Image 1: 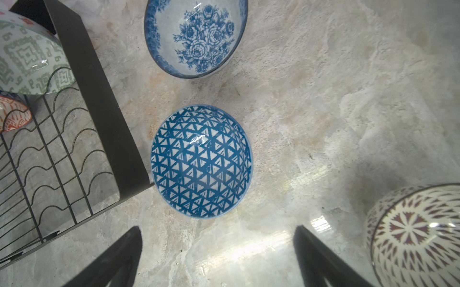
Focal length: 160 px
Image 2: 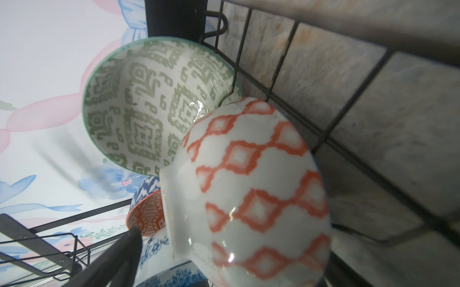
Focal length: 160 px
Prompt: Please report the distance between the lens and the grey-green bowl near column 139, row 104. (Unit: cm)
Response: 13.2cm.

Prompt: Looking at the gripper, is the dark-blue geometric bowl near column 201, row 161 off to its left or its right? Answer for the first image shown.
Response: Left.

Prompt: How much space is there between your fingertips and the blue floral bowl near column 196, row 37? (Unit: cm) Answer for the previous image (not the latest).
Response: 22.7cm.

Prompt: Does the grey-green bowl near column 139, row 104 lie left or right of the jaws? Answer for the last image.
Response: Left.

